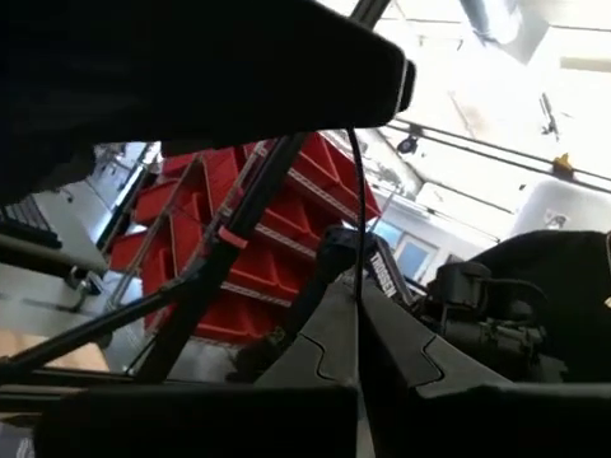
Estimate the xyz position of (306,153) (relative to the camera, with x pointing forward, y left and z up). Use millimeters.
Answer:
(2392, -5, 437)

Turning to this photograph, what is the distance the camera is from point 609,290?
651mm

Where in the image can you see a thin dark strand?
(360, 255)

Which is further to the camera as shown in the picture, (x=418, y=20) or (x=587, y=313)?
(x=418, y=20)

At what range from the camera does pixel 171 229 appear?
236.4cm

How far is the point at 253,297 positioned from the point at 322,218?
0.657m

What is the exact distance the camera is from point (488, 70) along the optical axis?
9.065ft

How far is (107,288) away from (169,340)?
223.2cm

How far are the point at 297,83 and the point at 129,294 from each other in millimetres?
2778

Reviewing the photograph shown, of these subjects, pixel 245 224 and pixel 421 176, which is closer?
pixel 245 224

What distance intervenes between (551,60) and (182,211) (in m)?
2.527

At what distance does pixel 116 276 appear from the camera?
2620mm

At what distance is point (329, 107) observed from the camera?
63mm

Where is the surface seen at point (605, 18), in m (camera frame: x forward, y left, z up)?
(2.398, -1.796, 1.263)

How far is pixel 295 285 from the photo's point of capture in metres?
2.547

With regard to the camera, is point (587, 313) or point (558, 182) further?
point (558, 182)

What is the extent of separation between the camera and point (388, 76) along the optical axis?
6.1cm

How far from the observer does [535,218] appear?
2.776m
